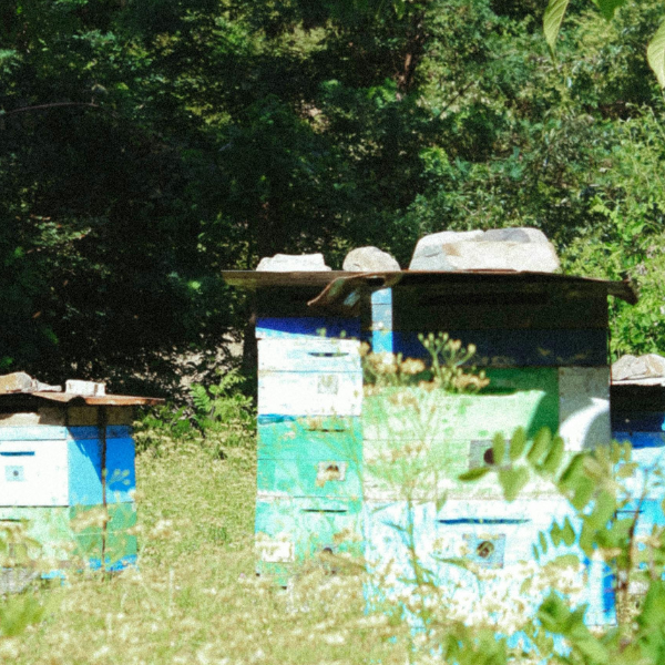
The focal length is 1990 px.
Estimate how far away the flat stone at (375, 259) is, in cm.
934.4
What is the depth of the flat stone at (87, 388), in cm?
1204.7
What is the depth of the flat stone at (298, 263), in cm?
968.7
